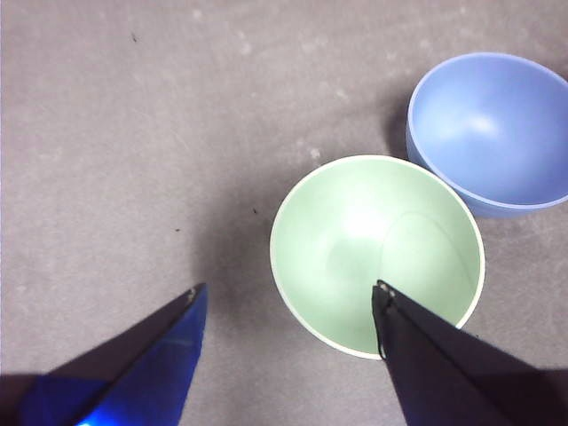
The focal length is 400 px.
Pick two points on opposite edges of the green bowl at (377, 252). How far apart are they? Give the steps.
True span ~ 15.0 cm
Edge pixels: (278, 290), (471, 215)
Apparent span = sqrt((471 - 278)**2 + (290 - 215)**2) = 207 px
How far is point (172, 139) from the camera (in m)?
0.418
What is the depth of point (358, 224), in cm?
36.2
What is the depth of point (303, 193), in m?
0.315
